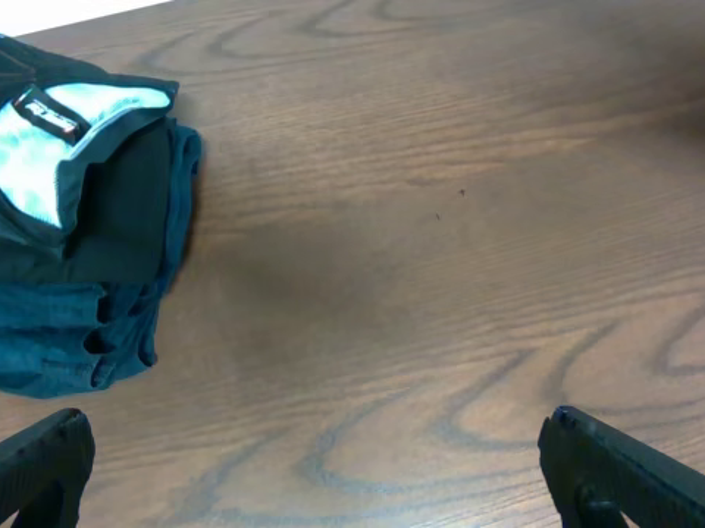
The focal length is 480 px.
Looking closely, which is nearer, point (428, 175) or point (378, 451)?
point (378, 451)

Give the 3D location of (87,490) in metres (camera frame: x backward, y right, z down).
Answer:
(-0.358, -0.209, 0.179)

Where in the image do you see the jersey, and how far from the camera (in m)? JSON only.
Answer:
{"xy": [8, 206], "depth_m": 0.312}

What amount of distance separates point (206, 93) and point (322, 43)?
147 millimetres

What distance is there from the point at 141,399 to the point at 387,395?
0.673 ft

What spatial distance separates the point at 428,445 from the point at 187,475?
19.2 centimetres

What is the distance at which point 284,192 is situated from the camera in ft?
1.55

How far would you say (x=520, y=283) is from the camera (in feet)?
1.45

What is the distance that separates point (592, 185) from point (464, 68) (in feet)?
0.62

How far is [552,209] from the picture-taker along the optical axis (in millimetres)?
473

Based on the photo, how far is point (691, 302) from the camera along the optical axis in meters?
0.44

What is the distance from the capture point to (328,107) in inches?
20.23

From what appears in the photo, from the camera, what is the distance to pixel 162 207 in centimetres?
39.8

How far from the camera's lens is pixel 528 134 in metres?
0.51

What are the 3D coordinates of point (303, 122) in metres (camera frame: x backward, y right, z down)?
(-0.505, -0.053, -0.151)

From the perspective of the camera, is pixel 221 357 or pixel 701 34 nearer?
pixel 221 357

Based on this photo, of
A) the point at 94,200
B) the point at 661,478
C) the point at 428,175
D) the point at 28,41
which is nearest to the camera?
the point at 661,478

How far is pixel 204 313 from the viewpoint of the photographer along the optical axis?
1.375 ft
